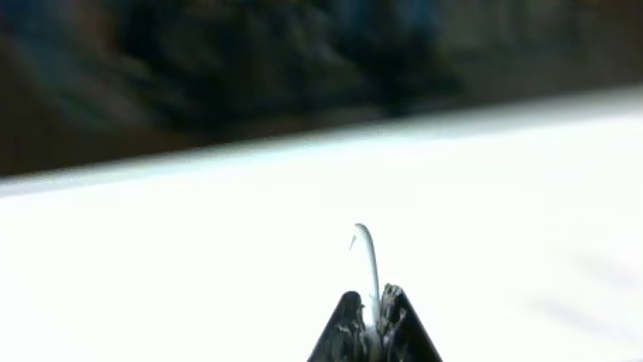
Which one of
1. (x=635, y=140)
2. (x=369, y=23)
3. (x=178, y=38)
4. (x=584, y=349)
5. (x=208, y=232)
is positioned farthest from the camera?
(x=178, y=38)

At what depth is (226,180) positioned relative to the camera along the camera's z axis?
0.480 m

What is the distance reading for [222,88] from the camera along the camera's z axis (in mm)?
1496

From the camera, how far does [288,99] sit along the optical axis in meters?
1.481

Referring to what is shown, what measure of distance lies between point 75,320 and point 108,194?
0.215 meters

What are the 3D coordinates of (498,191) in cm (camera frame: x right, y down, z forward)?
(16.6, 1.0, 41.7)

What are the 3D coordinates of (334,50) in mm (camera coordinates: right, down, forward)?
(41, -393, 1369)

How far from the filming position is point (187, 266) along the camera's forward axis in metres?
0.532

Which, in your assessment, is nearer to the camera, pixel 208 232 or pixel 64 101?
pixel 208 232

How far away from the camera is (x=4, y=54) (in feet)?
4.323

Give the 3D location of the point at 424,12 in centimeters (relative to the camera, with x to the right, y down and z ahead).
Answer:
(29.3, -47.8, 126.1)

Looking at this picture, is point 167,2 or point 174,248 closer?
point 174,248

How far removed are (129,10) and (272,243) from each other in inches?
45.64

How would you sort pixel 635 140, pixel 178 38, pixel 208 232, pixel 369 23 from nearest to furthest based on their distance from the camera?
pixel 635 140
pixel 208 232
pixel 369 23
pixel 178 38

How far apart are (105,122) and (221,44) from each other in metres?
0.448

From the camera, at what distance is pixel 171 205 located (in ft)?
1.600

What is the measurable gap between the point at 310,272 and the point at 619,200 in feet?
1.052

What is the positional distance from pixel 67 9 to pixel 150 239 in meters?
1.113

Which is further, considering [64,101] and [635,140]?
[64,101]

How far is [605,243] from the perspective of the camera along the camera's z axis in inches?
17.25

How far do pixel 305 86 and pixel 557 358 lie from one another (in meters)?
1.085

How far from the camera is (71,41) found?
137.0 cm

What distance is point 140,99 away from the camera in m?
1.496
